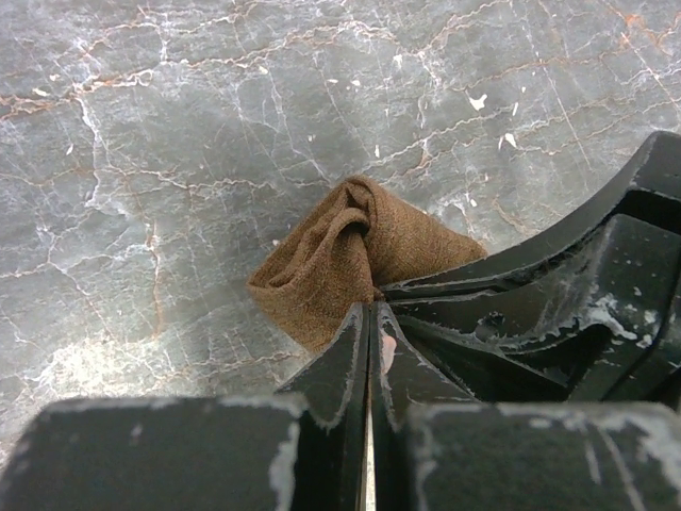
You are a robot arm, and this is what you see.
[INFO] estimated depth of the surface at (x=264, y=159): 0.190m.
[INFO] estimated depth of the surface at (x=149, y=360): 0.170m.
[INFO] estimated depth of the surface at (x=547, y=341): 0.084m.
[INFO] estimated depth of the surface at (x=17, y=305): 0.160m.
